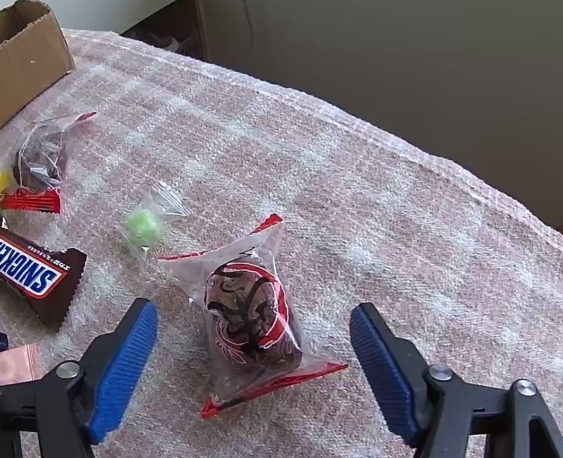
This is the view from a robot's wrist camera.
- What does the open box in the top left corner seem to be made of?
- Brown cardboard
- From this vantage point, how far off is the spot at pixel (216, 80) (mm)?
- 204 millimetres
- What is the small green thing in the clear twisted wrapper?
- A wrapped candy
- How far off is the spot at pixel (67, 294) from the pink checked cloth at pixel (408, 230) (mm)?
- 170 millimetres
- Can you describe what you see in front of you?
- A clear packet with red ends and a dark brown snack inside lies between my two black and blue gripper fingers on a checked cloth, with a Snickers bar, a green candy, another wrapped snack and part of a cardboard box to the left.
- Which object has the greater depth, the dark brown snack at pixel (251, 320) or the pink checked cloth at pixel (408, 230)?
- The pink checked cloth
